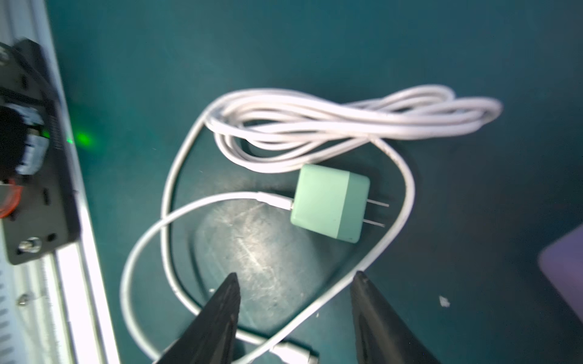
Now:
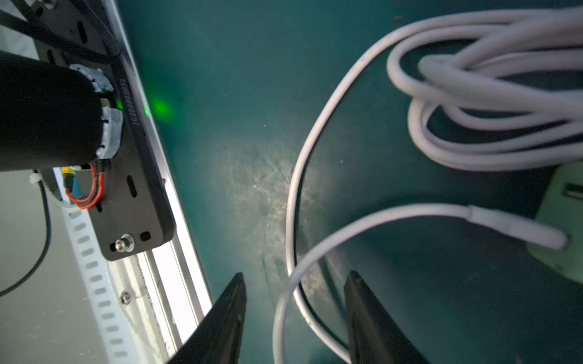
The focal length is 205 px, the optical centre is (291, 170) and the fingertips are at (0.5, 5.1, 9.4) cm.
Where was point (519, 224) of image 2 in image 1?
[277, 199]
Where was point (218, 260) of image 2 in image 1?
[113, 251]
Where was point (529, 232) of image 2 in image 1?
[282, 202]
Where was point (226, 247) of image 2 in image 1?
[120, 240]
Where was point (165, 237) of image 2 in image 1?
[70, 238]
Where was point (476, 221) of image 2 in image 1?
[260, 200]
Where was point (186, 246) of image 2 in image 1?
[89, 246]
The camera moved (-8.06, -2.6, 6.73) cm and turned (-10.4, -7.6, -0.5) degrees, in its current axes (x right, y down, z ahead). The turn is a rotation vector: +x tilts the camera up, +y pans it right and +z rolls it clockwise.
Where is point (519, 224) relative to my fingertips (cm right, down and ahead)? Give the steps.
Same point in image 1: (277, 199)
Lens distortion: small
Corrected for the turn = (277, 199) rotated by (10.4, 7.6, 0.5) degrees = (304, 162)
Disparity in x = 304 - 519 = -215 px
Pixels from centre = 304 - 291 = 13 px
Depth = (focal length × move right - pixels from centre × move ahead) / disparity = (205 × (-8.06) - 13 × 6.73) / (-215) = (-1652.3 - 87.49) / (-215) = -1739.79 / (-215) = 8.1 cm
Right of the camera = (x - centre x) × depth / focal length = (519 - 291) × 8.1 / 205 = 9.0 cm
Down from the camera = (y - centre y) × depth / focal length = (224 - 170) × 8.1 / 205 = 2.1 cm
From the fingertips = (right, down, depth) - fingertips = (9.0, 2.1, 8.1) - (0.5, 5.1, 9.4) = (8.5, -3.0, -1.3) cm
Between the fingers? no
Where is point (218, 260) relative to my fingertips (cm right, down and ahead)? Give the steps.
Same point in image 1: (113, 251)
Lens distortion: small
Corrected for the turn = (113, 251) rotated by (10.4, 7.6, 0.5) degrees = (162, 204)
Disparity in x = 162 - 218 = -56 px
Pixels from centre = 162 - 291 = -129 px
Depth = (focal length × move right - pixels from centre × move ahead) / disparity = (205 × (-8.06) - (-129) × 6.73) / (-56) = (-1652.3 - (-868.17)) / (-56) = -784.13 / (-56) = 14.0 cm
Right of the camera ≈ -5.0 cm
Down from the camera ≈ 5.8 cm
From the fingertips = (right, down, depth) - fingertips = (-5.0, 5.8, 14.0) - (0.5, 5.1, 9.4) = (-5.5, 0.7, 4.6) cm
Between the fingers? no
